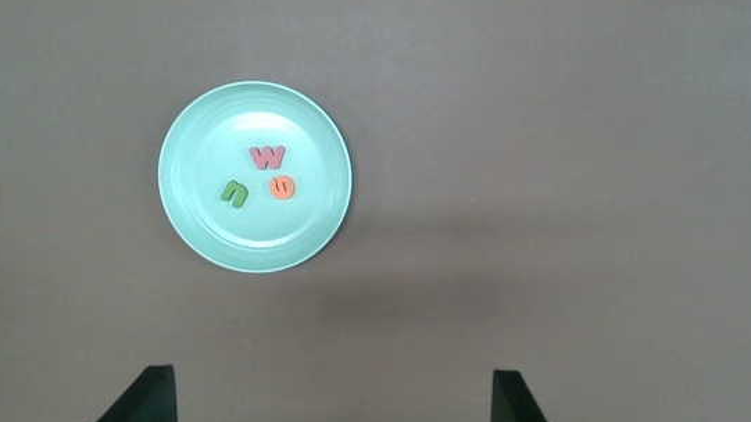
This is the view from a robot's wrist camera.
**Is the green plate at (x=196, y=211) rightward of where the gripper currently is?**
nope

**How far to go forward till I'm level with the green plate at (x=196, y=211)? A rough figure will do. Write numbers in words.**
forty-one centimetres

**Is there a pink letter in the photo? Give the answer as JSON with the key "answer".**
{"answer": "yes"}

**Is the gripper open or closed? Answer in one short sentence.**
The gripper is open.

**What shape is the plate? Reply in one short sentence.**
The plate is round.

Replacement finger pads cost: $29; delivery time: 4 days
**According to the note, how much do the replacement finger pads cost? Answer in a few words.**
$29

